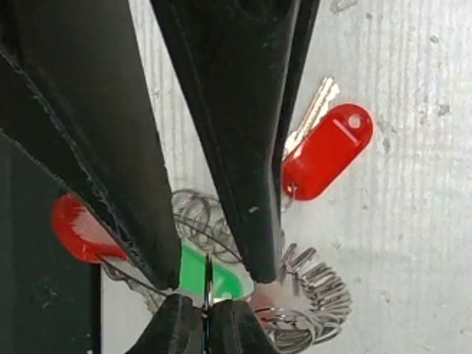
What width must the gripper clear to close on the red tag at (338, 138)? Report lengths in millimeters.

Somewhere near 21mm.

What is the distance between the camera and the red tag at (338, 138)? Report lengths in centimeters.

That's 27.3cm.

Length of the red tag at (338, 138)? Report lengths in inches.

Around 1.9in, longest side.

